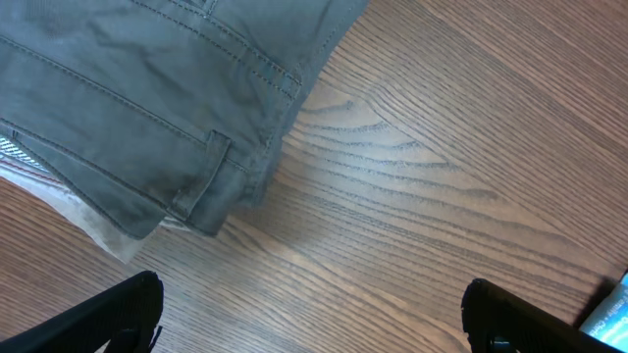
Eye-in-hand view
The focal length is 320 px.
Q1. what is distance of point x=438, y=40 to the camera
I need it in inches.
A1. 9.7 inches

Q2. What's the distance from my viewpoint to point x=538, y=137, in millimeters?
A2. 265 millimeters

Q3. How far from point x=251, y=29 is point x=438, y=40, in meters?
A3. 0.159 meters

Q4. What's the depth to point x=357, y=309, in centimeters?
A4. 26.6 centimeters

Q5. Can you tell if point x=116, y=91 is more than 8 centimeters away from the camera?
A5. yep

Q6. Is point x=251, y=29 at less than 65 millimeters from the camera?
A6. nope

